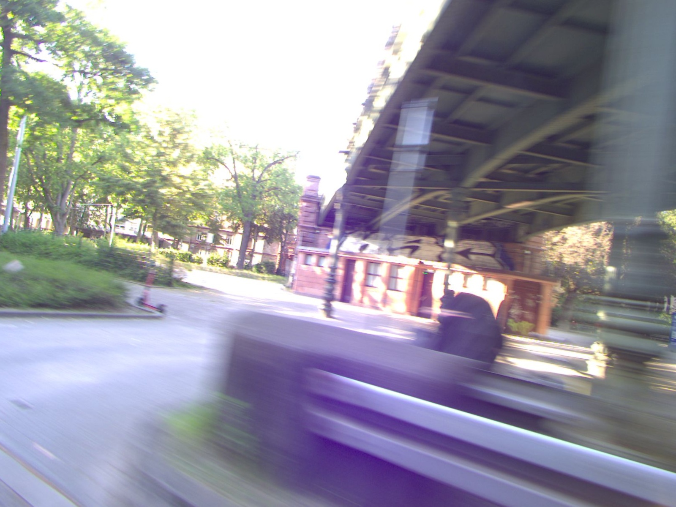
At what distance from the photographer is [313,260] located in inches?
967

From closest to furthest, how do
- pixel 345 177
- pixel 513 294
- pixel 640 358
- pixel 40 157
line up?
1. pixel 640 358
2. pixel 345 177
3. pixel 513 294
4. pixel 40 157

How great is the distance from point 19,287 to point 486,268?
17327 millimetres

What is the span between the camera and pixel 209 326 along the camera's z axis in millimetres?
9736

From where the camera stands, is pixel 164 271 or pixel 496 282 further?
pixel 496 282

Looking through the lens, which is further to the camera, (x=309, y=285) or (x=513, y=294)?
(x=309, y=285)

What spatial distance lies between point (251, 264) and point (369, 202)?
126 ft

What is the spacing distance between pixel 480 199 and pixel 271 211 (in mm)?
36621

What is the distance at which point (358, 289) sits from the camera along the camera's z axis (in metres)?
22.5

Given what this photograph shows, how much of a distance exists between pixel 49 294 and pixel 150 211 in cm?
1207

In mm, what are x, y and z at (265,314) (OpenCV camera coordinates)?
(-2377, 1933, 13604)

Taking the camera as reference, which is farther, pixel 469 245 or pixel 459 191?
pixel 469 245

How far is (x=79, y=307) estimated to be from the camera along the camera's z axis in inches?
341

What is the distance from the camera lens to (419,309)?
21225 mm

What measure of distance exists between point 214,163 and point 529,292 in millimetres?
37680

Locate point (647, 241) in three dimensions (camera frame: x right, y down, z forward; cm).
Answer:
(134, -5, 183)

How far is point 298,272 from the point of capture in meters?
24.9

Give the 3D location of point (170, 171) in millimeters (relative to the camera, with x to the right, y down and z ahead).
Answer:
(-7637, -3607, 18946)

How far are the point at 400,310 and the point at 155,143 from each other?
45.8ft

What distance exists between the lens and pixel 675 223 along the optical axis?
5.96ft

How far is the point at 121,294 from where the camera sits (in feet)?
32.0

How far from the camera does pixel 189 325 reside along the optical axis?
962 cm

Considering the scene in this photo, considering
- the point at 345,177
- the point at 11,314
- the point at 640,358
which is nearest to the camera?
the point at 640,358
